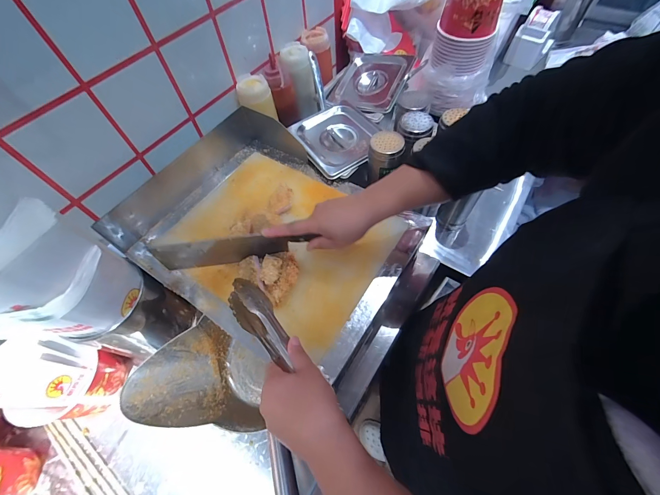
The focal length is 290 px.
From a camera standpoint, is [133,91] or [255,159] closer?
[133,91]

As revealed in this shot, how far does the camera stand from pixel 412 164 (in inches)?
13.93

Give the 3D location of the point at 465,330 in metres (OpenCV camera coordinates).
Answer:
(0.128, 0.078, 0.273)

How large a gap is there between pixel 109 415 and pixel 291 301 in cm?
37.2

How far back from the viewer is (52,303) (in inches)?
12.43

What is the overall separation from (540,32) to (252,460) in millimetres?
1198

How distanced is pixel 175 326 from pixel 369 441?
879mm

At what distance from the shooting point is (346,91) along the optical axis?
65.9 cm

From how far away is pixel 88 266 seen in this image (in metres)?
0.34

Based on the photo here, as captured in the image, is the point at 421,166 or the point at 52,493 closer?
the point at 421,166

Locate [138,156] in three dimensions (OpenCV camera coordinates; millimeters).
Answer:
(-321, -152, 483)

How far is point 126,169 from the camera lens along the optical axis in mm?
478

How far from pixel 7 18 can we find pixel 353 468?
0.56 metres

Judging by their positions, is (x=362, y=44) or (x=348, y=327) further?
(x=362, y=44)

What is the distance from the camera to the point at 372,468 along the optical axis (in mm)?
237

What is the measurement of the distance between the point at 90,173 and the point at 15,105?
0.374ft

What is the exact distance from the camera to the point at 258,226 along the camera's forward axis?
0.46m

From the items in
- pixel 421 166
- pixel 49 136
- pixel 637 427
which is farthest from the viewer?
pixel 49 136

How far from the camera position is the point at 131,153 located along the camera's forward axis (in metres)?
0.47

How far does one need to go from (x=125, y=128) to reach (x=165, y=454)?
0.52m

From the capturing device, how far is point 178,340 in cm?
45.1

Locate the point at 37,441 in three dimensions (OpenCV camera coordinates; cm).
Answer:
(-48.0, 31.8, 47.4)

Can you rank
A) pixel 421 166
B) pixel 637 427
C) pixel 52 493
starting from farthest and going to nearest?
1. pixel 52 493
2. pixel 421 166
3. pixel 637 427
